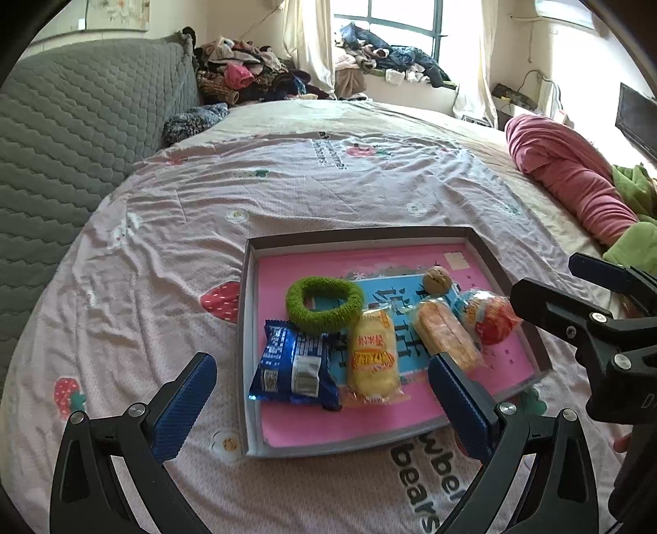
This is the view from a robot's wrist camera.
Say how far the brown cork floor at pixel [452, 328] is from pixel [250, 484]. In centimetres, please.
no brown cork floor in this image
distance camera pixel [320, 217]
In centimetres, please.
about 35.0 centimeters
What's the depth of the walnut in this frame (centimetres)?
about 25.5 centimeters
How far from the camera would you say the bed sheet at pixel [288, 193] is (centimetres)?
about 38.4 centimeters
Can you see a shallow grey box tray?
yes
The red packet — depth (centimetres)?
about 19.7 centimeters
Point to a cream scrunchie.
not found
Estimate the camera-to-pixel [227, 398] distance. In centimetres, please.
about 19.4 centimeters
